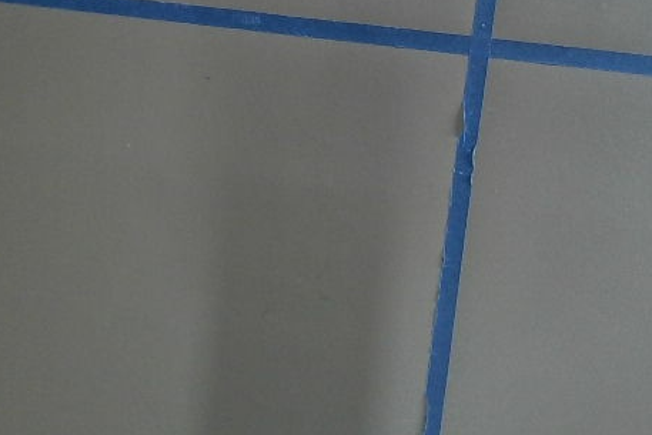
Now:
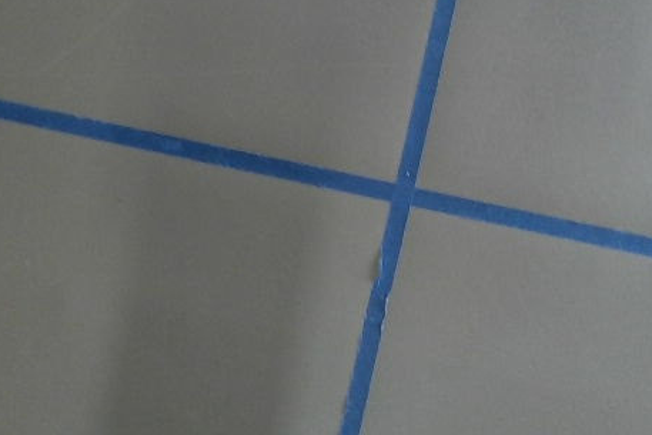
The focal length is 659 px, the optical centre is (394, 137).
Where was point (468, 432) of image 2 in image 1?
[568, 278]
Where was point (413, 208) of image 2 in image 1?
[491, 59]
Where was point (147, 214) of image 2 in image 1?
[234, 89]
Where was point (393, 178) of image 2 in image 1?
[468, 31]
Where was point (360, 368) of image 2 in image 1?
[453, 221]
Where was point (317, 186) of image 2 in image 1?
[394, 46]
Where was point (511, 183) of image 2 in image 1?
[590, 24]
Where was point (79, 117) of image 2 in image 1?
[162, 3]
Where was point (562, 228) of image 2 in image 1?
[648, 65]
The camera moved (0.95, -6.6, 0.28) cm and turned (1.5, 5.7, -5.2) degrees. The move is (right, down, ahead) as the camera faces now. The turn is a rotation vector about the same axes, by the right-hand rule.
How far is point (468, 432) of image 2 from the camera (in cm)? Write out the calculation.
Match in image 1: (568, 278)
Lens distortion: small
Corrected for the turn = (568, 278) rotated by (-1.5, -5.7, 5.2) degrees = (486, 305)
Disparity in y = 305 - 432 = -127 px
Pixels from centre = 305 - 137 = 168 px
Depth = (focal length × move down - pixels from centre × move ahead) / disparity = (659 × (-6.6) - 168 × 0.28) / (-127) = (-4349.4 - 47.04) / (-127) = -4396.44 / (-127) = 34.6 cm
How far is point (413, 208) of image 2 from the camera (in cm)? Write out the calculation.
Match in image 1: (491, 59)
Lens distortion: small
Corrected for the turn = (491, 59) rotated by (-1.5, -5.7, 5.2) degrees = (430, 83)
Disparity in y = 83 - 208 = -125 px
Pixels from centre = 83 - 137 = -54 px
Depth = (focal length × move down - pixels from centre × move ahead) / disparity = (659 × (-6.6) - (-54) × 0.28) / (-125) = (-4349.4 - (-15.12)) / (-125) = -4334.28 / (-125) = 34.7 cm
